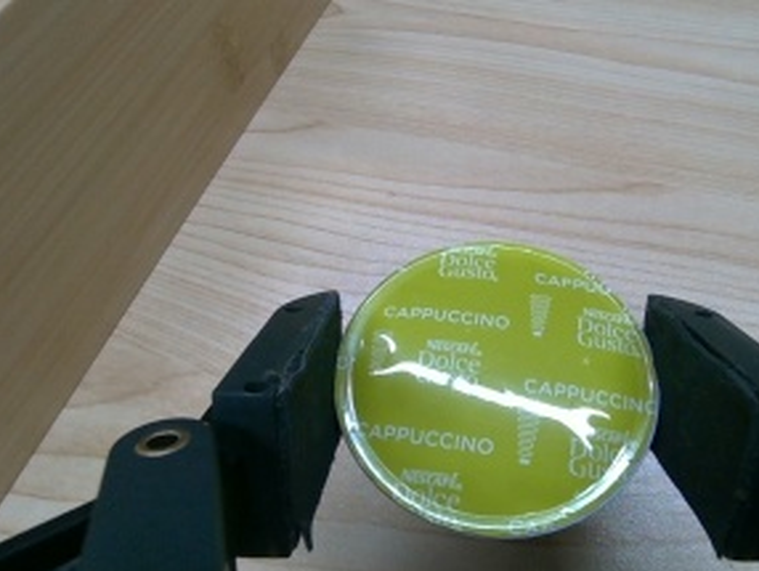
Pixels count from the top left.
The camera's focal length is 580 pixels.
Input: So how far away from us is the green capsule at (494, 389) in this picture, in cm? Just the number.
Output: 8.1
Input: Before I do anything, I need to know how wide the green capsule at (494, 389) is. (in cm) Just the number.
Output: 4.5
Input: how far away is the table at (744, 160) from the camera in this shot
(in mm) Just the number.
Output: 177
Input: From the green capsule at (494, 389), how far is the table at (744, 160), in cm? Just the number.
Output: 14.1
